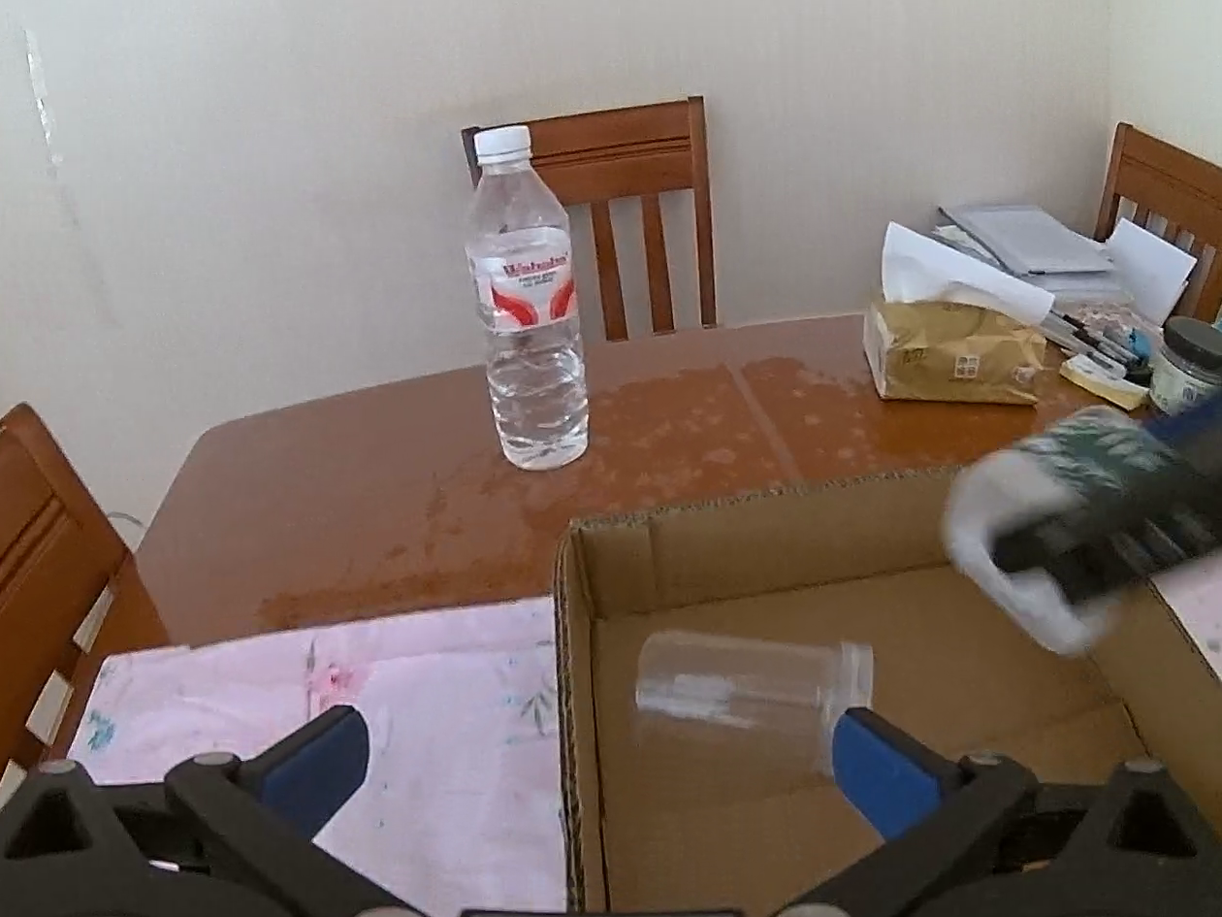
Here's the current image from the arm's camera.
Considering the location of the white bottle located at (520, 243), what displacement along the camera's left/right, up/down and forward/back would the cardboard box located at (670, 825) need to reach it?
Options: left by 7.3 centimeters, down by 27.8 centimeters, forward by 11.9 centimeters | right by 7.3 centimeters, down by 27.8 centimeters, forward by 11.9 centimeters | right by 7.3 centimeters, up by 27.8 centimeters, forward by 11.9 centimeters | left by 7.3 centimeters, up by 27.8 centimeters, forward by 11.9 centimeters
Answer: left by 7.3 centimeters, up by 27.8 centimeters, forward by 11.9 centimeters
Is the white bottle narrow enough to fit between fingers with a 3 centimeters opening?
Options: Yes | No
Answer: No
